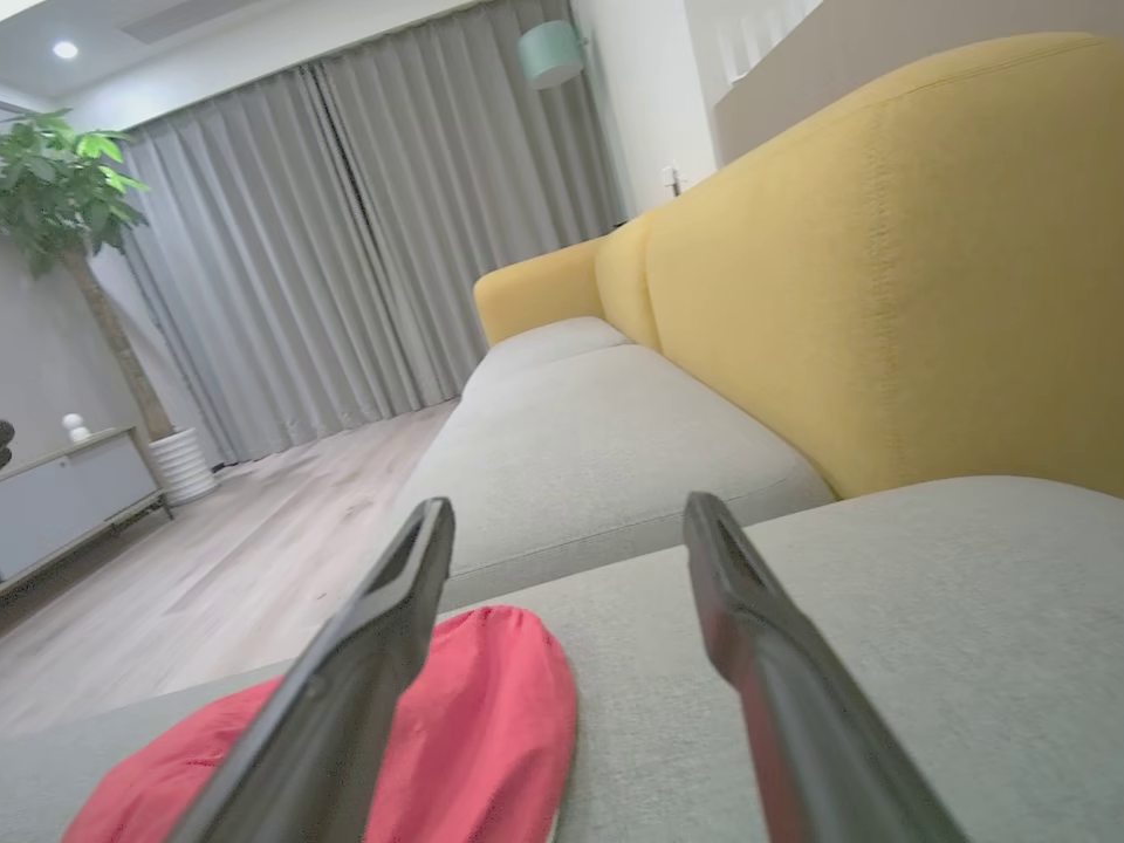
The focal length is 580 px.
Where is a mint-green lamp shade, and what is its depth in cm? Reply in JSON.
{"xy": [553, 53], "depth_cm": 272.7}
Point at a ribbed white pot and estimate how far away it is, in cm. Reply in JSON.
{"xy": [185, 464], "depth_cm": 304.9}
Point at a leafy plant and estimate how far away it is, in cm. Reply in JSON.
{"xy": [46, 189], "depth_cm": 254.5}
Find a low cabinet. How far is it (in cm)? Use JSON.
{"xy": [46, 499], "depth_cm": 216.5}
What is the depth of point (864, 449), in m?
0.577
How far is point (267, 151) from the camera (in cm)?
332.2
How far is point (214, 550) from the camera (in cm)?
212.9
